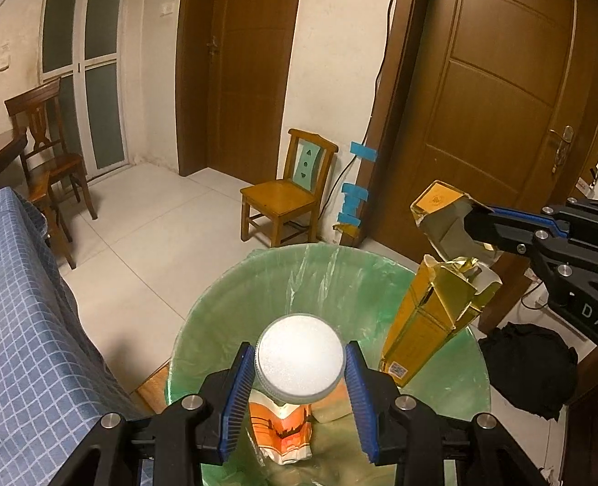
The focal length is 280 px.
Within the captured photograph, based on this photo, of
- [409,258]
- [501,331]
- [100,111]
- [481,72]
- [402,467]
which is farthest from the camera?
[100,111]

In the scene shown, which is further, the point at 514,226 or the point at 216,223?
the point at 216,223

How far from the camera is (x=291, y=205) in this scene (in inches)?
45.35

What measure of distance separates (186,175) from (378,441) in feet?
6.907

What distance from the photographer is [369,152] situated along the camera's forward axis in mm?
1052

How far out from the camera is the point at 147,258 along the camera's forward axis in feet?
3.877

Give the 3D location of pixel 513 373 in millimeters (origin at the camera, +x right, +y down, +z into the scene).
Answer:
(885, 500, 798)

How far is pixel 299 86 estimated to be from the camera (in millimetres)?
1090

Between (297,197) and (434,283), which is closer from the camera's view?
(434,283)

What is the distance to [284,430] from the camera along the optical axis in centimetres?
21.5

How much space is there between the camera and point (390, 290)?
0.242 meters

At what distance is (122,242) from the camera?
1.252 m

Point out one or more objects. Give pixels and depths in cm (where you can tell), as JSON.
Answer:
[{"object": "box", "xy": [427, 318], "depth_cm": 11.5}, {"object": "bin", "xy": [227, 314], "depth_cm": 20.7}, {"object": "counter", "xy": [26, 332]}, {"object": "bottle", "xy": [297, 364], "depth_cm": 10.2}, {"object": "chair", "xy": [286, 195], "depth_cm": 121.1}]

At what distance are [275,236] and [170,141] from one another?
1.293 meters

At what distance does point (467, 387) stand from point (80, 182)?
6.091 ft

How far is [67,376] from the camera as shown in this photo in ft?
0.394

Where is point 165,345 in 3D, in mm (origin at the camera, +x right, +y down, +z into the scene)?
(-470, 346, 854)

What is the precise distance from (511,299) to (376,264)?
1166 millimetres
